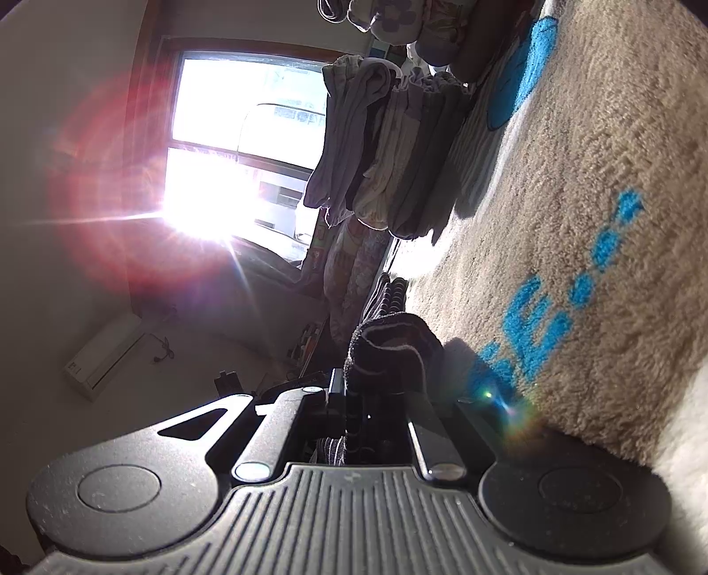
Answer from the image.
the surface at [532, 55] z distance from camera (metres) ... 0.13
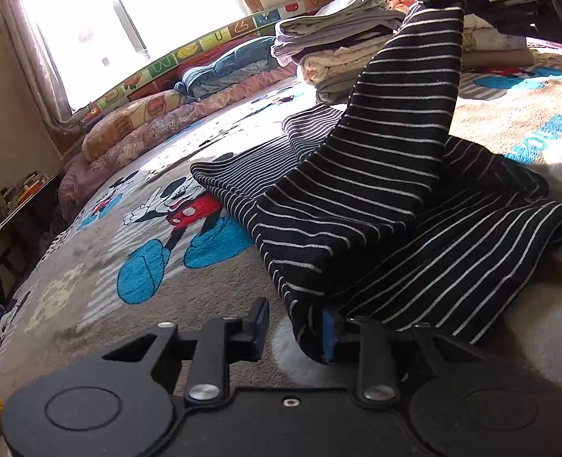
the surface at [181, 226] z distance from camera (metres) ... 0.35
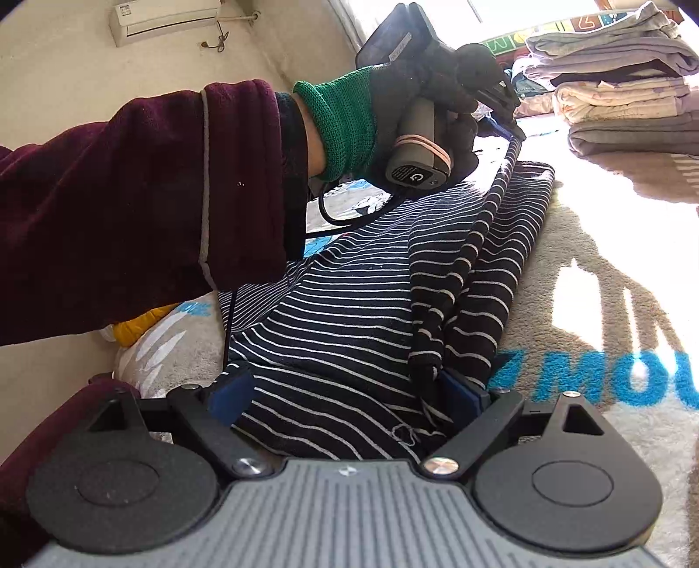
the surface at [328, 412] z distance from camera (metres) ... 0.16
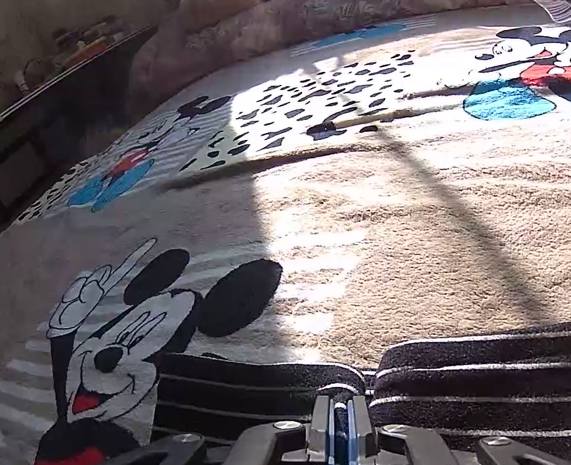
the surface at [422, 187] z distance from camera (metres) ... 0.31
